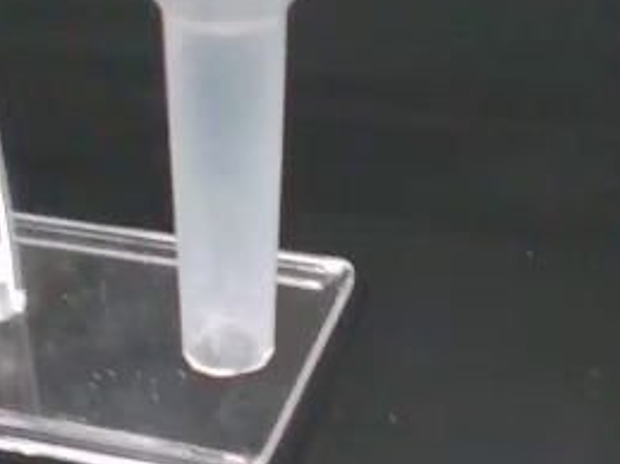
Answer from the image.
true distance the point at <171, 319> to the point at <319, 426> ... 6.0 centimeters.
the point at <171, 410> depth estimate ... 39.2 centimeters.
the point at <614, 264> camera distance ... 44.9 centimeters.
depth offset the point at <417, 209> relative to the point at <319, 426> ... 8.6 centimeters.
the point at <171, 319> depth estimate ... 42.4 centimeters.
